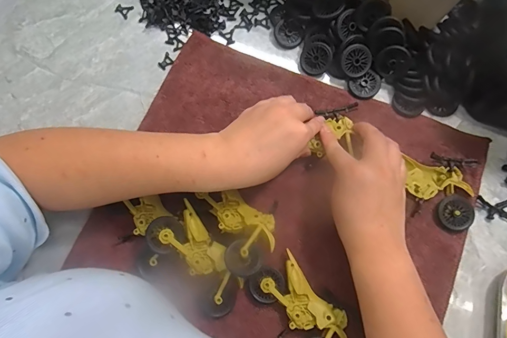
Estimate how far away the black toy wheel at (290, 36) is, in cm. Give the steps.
Edges: (273, 34), (304, 34)
Physical size: about 3.9 cm
Apparent size = 304 - 273 = 31 px
Focal length: about 340 px
Distance from the camera = focal length * physical size / apparent size = 340 * 3.9 / 31 = 42.8 cm
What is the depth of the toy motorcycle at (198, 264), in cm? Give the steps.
Edges: (167, 226), (227, 314)
Physical size: about 11.0 cm
Apparent size = sqrt((227 - 167)^2 + (314 - 226)^2) = 107 px
Distance from the camera = focal length * physical size / apparent size = 340 * 11.0 / 107 = 35.0 cm
